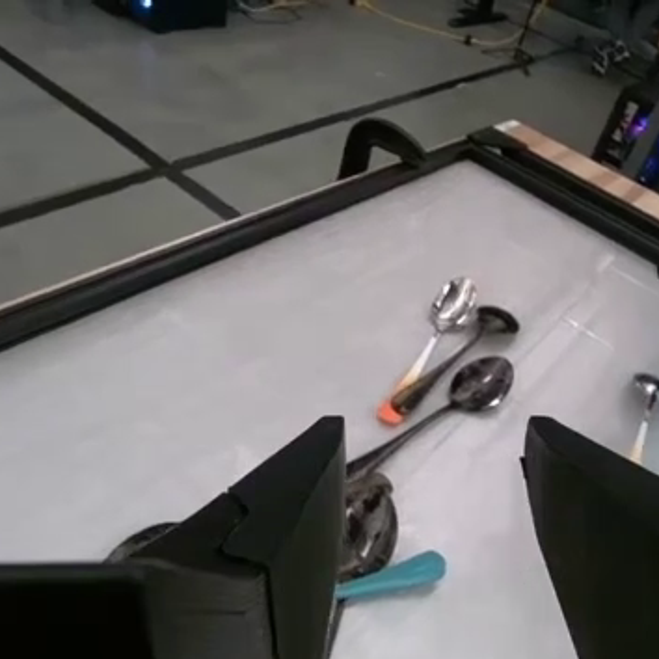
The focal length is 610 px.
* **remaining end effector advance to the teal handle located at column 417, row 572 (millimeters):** 168
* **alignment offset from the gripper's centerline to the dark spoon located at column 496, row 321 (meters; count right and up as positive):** [0.086, -0.105]
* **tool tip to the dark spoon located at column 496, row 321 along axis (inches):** 15.4
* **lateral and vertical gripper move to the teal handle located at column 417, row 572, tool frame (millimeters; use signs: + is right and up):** [10, -175]
